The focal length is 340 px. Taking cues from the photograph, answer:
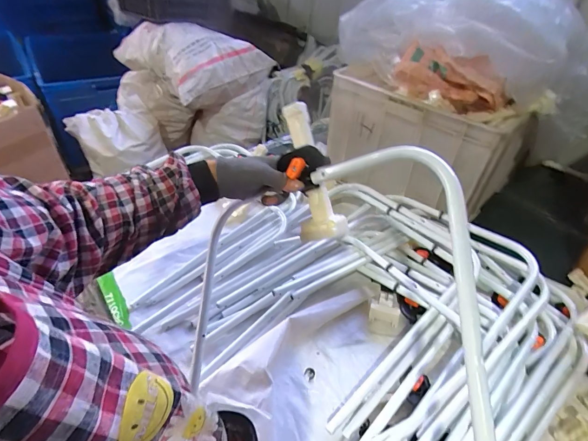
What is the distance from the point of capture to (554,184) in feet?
4.342

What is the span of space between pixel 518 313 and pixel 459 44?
665 millimetres

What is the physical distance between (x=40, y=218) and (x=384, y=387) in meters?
0.569

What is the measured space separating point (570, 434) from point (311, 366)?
44.8 centimetres

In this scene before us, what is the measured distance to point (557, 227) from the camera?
1.144 m

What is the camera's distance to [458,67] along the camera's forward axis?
0.865 m

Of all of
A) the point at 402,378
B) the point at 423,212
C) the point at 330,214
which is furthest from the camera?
the point at 423,212

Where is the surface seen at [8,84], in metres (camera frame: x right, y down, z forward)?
(-1.020, -0.486, 1.243)

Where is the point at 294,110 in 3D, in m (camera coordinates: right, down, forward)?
(0.000, -0.157, 0.489)

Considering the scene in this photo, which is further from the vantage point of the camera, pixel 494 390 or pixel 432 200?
pixel 432 200

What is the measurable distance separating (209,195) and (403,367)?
0.457m

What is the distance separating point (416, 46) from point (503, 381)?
89.2cm

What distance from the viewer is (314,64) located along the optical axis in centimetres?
175.1

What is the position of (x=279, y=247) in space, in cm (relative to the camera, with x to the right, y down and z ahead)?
(-3.4, 6.1, 78.0)

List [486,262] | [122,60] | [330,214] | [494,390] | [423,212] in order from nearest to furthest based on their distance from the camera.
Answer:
1. [330,214]
2. [494,390]
3. [486,262]
4. [423,212]
5. [122,60]

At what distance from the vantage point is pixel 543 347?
2.074 ft

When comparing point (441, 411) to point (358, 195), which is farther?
point (358, 195)

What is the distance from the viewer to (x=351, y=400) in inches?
23.24

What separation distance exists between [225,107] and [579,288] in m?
1.478

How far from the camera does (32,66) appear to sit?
195.0 cm

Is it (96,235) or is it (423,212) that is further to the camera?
(423,212)

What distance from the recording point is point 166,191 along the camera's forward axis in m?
0.439

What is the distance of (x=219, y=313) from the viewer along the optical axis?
28.15 inches
